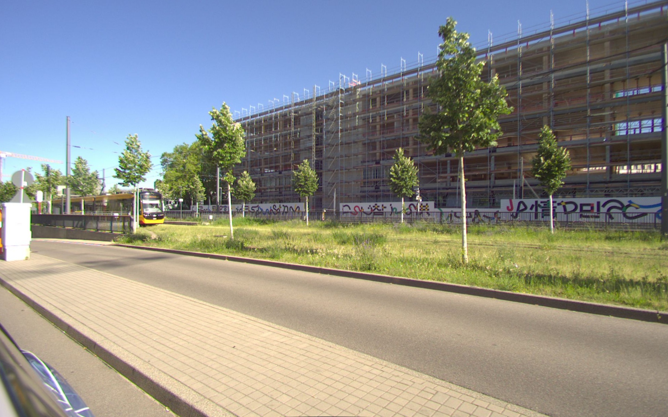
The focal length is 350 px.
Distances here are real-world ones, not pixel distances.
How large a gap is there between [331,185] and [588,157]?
114 ft

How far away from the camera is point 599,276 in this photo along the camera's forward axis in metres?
7.00

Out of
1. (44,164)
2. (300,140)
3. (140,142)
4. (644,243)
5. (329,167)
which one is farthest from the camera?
(300,140)

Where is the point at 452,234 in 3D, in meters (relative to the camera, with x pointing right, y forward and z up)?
(8.14, 22.84, -1.74)

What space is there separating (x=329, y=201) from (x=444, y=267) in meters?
49.5

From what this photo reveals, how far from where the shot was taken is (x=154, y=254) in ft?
43.3

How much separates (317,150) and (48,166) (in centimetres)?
3678

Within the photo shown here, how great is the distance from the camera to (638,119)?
32.3 metres

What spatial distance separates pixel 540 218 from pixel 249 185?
2967cm

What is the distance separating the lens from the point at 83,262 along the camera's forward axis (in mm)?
11169

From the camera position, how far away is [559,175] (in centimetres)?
1977

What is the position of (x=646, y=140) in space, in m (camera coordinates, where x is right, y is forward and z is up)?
(29.27, 31.98, 5.96)

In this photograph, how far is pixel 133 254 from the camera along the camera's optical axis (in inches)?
527

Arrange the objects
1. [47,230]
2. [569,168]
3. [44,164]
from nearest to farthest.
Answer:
[569,168] < [47,230] < [44,164]

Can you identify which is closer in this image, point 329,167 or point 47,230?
point 47,230

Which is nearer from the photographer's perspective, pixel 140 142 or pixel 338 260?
pixel 338 260

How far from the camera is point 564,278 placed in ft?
22.9

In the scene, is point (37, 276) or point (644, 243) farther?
point (644, 243)

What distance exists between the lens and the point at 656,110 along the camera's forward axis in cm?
3575

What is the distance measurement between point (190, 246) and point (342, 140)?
44.1 meters

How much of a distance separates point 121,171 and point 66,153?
1451cm

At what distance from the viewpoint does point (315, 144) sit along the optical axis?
201 ft

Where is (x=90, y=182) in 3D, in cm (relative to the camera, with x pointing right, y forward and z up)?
(-1884, 2747, 192)
